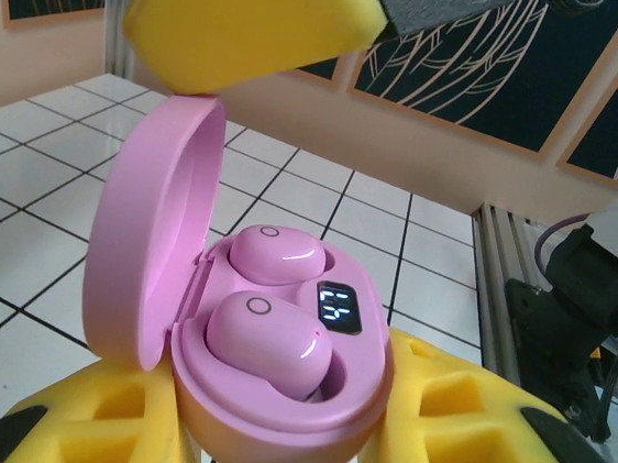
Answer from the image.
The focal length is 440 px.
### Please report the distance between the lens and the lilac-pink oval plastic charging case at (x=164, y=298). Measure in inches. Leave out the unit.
3.2

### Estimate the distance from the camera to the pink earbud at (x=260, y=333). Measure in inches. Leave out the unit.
2.7

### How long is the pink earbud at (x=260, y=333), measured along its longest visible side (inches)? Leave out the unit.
0.8

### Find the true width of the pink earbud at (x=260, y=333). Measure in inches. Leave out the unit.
0.5

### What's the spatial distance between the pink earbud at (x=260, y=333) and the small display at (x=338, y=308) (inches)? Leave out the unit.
0.9

